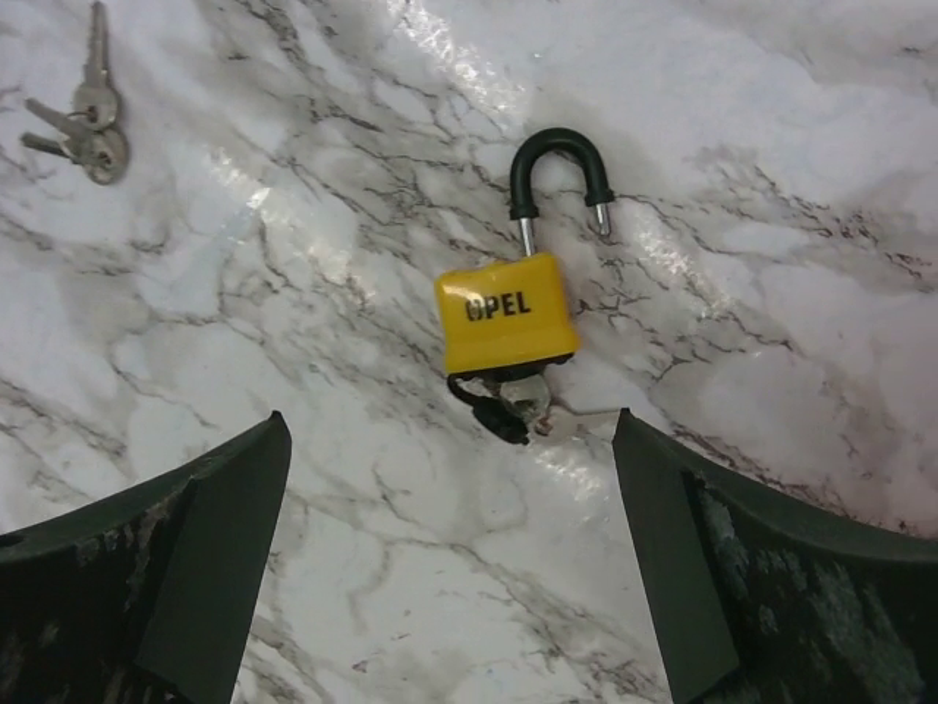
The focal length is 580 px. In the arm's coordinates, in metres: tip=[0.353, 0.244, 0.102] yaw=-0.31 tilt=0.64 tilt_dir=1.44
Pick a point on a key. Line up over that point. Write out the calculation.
Key: at (95, 101)
Where the gripper would land: (474, 374)
Offset right in the picture ~ -0.149 m
Offset up in the picture ~ 0.098 m
Picture right, in the arm's axes = (cos(yaw), sin(yaw)) = (cos(-0.31), sin(-0.31)) = (0.952, -0.305)
Picture up, in the arm's axes = (-sin(yaw), cos(yaw)) = (0.305, 0.952)
Move = offset right * picture right + offset up * picture up = -0.149 * (0.952, -0.305) + 0.098 * (0.305, 0.952) = (-0.112, 0.139) m
Goal = tip + move = (0.353, 0.244) + (-0.112, 0.139) = (0.241, 0.383) m
Length of the move = sqrt((-0.112)**2 + 0.139**2) = 0.179 m
Lined up before moving (within 0.02 m)? 0.179 >= 0.02, so no
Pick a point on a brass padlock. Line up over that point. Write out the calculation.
Brass padlock: at (503, 311)
Where the gripper would land: (474, 374)
Offset right in the picture ~ 0.010 m
Offset up in the picture ~ 0.022 m
Picture right, in the arm's axes = (cos(yaw), sin(yaw)) = (cos(-0.31), sin(-0.31)) = (0.952, -0.305)
Picture up, in the arm's axes = (-sin(yaw), cos(yaw)) = (0.305, 0.952)
Move = offset right * picture right + offset up * picture up = 0.010 * (0.952, -0.305) + 0.022 * (0.305, 0.952) = (0.016, 0.018) m
Goal = tip + move = (0.353, 0.244) + (0.016, 0.018) = (0.369, 0.262) m
Length of the move = sqrt(0.016**2 + 0.018**2) = 0.024 m
Lined up before moving (within 0.02 m)? 0.024 >= 0.02, so no
